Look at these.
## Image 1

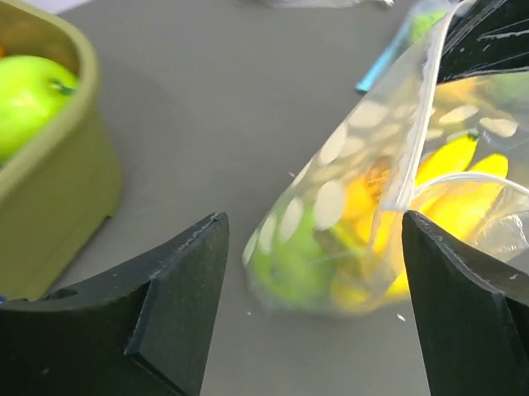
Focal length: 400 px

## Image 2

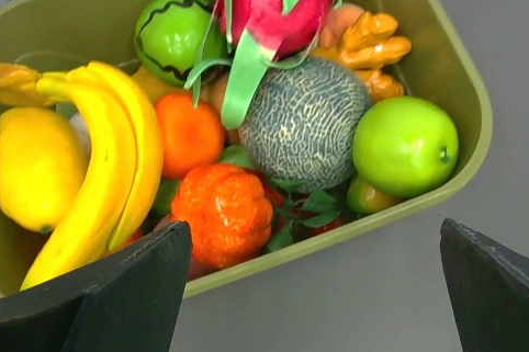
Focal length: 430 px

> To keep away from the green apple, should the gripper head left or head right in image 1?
Right
